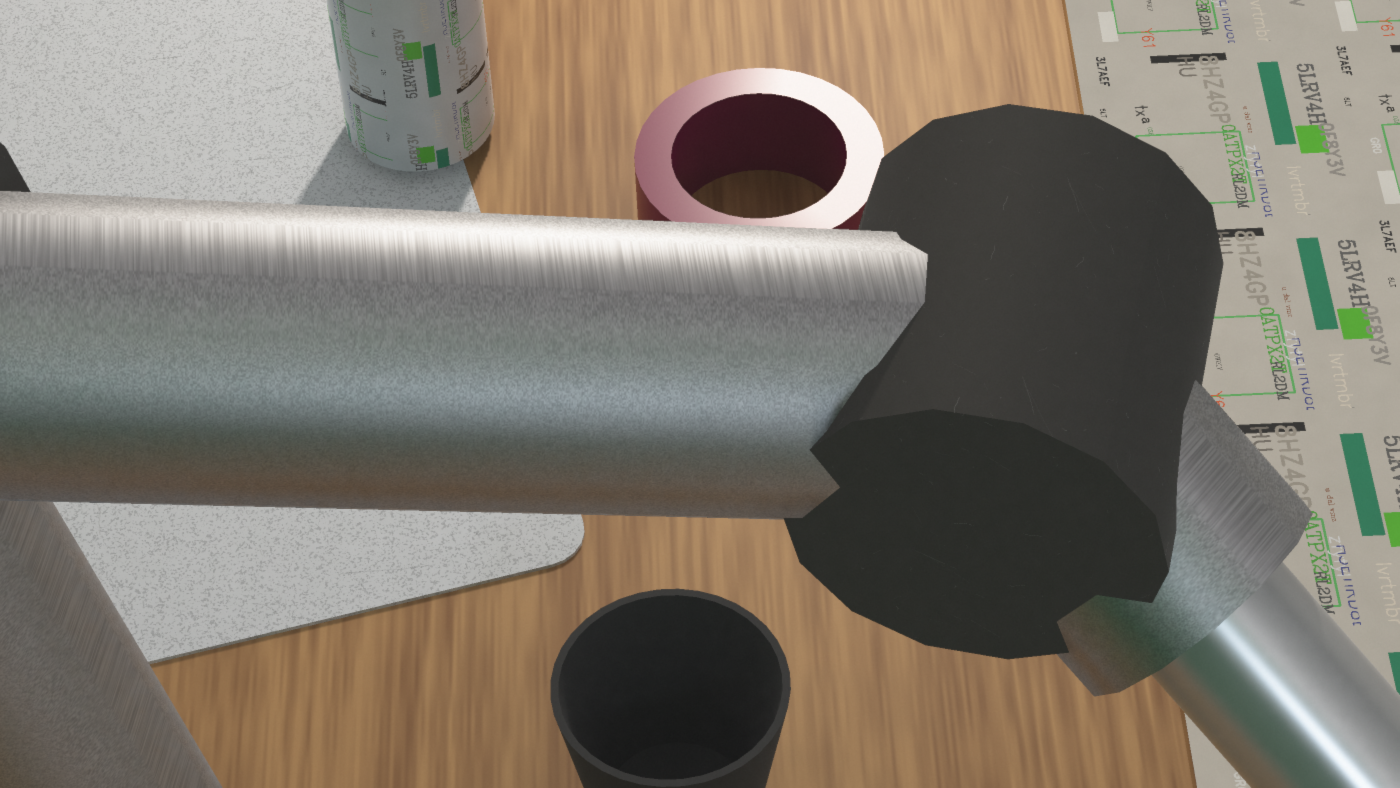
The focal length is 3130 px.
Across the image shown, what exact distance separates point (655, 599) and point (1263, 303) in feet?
4.192

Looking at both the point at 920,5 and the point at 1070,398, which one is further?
the point at 920,5

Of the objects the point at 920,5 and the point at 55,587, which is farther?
the point at 920,5

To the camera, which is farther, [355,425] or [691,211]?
[691,211]

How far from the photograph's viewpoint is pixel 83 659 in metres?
0.746

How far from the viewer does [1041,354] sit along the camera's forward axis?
27.36 inches

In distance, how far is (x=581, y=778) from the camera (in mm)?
1140

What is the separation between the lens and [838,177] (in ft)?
4.527

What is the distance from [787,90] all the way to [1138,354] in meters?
0.678

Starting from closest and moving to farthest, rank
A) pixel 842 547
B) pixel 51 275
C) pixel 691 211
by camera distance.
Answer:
pixel 51 275 < pixel 842 547 < pixel 691 211

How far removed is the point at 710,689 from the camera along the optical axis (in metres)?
1.182

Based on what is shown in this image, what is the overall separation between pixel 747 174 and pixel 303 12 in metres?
0.237

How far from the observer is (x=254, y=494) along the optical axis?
0.694 metres

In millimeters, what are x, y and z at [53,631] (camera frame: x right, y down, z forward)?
(-152, 56, 735)

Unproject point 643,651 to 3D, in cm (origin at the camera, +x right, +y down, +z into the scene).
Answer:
(-2.1, 9.6, 117.1)

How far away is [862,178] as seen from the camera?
52.65 inches

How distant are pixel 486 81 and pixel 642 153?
9.1 cm

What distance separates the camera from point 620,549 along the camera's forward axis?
1.272 metres

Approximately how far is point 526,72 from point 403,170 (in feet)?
0.289

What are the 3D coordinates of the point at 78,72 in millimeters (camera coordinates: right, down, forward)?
(-290, -150, 1459)

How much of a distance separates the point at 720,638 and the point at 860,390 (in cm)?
47.1

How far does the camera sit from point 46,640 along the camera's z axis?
734mm

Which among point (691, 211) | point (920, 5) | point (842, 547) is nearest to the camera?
point (842, 547)
